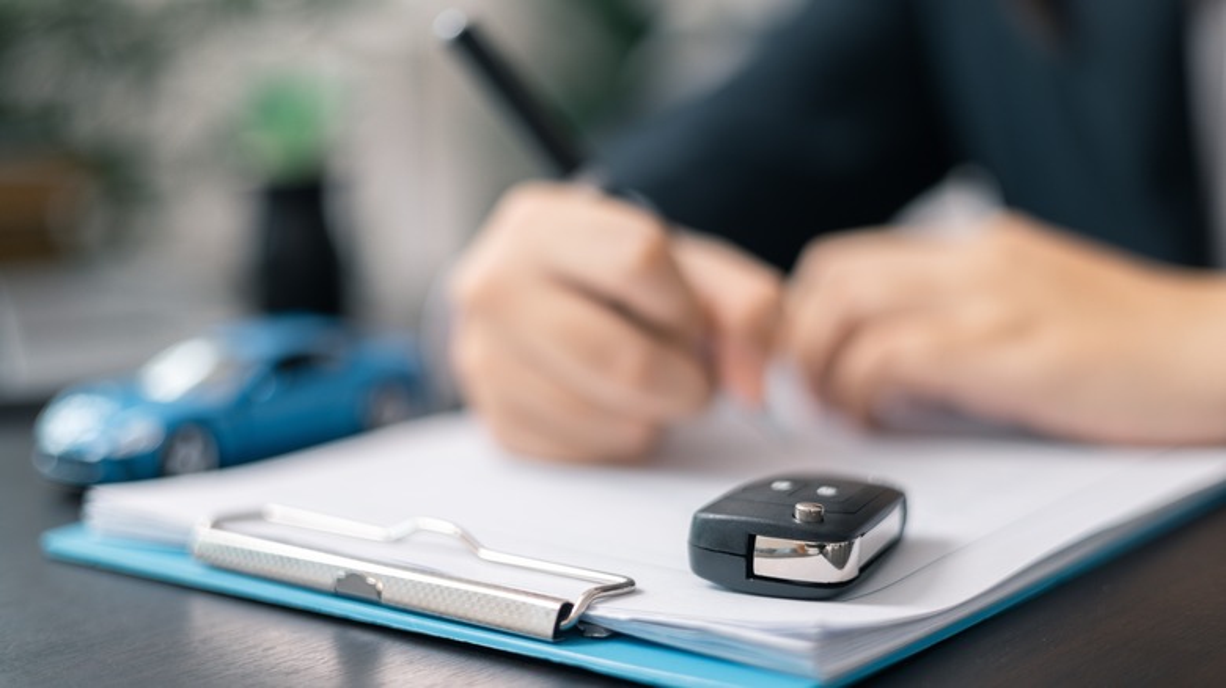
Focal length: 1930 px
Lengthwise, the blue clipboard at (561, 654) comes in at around 265 mm.
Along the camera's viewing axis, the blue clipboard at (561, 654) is 401 mm out.
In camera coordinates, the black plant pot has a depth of 846 mm.
